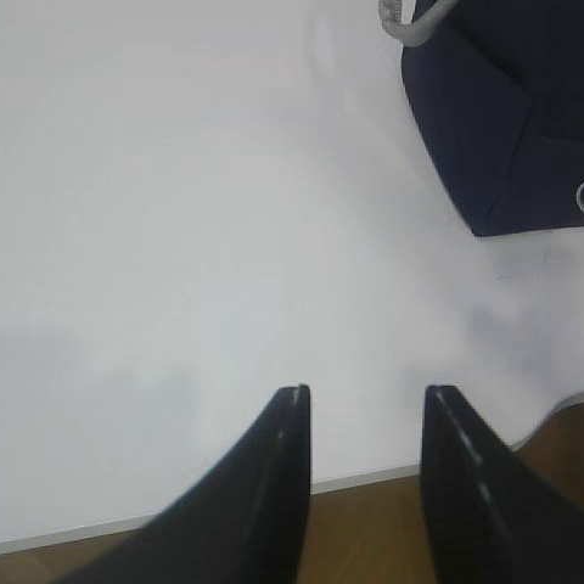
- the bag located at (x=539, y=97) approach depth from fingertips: 26 cm
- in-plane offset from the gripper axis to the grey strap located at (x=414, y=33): right: 3 cm, up: 8 cm
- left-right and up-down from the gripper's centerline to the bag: right: 10 cm, up: 4 cm
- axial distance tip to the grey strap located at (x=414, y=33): 32 cm
